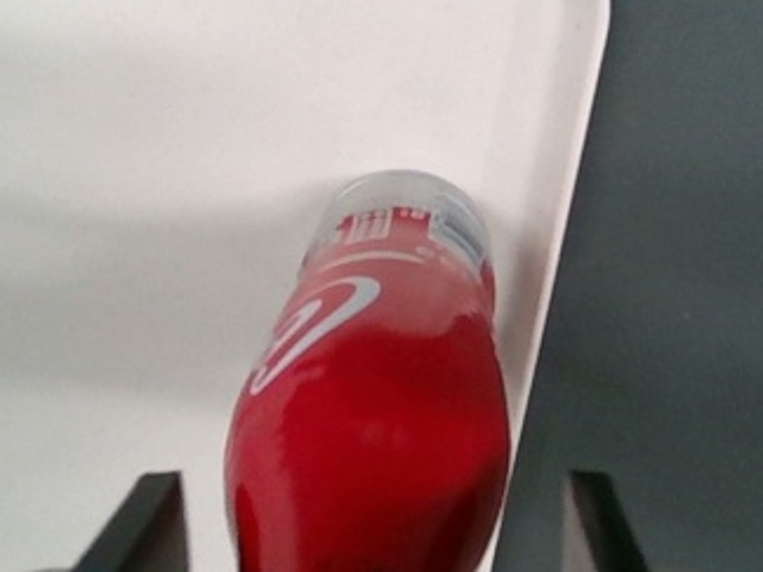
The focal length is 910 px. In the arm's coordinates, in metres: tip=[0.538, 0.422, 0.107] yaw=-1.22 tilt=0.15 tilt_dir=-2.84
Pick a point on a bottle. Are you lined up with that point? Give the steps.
Bottle: at (370, 422)
Spot straight below the gripper: (392, 266)
Gap right in the image ≈ 0.004 m
Gap up in the image ≈ 0.025 m, after correcting for the viewing angle (in raw pixels, the point is below the landing spot)
Image right, in the arm's axes = (cos(yaw), sin(yaw)) = (cos(-1.22), sin(-1.22)) = (0.344, -0.939)
Image up, in the arm's axes = (-sin(yaw), cos(yaw)) = (0.939, 0.344)
Move = gap right × image right + gap up × image up = 0.004 × (0.344, -0.939) + 0.025 × (0.939, 0.344) = (0.025, 0.005) m
New position = tip + move = (0.538, 0.422) + (0.025, 0.005) = (0.563, 0.427) m
Length of the move = √(0.025² + 0.005²) = 0.025 m
Lined up (within 0.02 m)? 0.025 ≥ 0.02, so no
